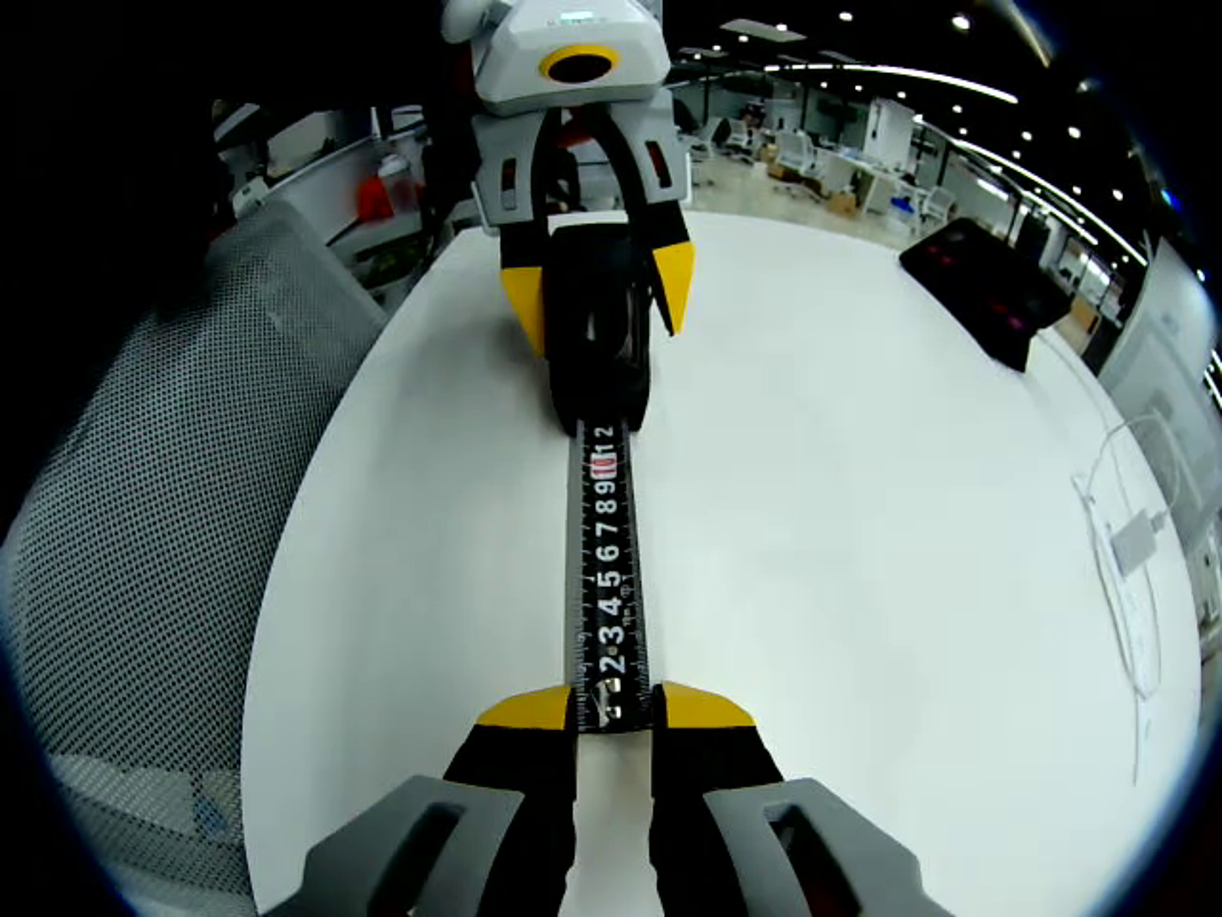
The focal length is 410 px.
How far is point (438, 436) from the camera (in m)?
0.188
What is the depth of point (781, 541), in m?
0.152
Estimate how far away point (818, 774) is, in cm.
9.9
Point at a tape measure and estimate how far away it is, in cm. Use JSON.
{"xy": [608, 673], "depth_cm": 11.7}
